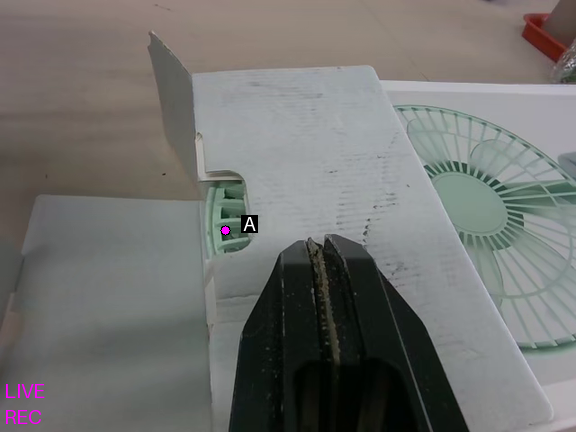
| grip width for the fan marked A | 0.5 inches |
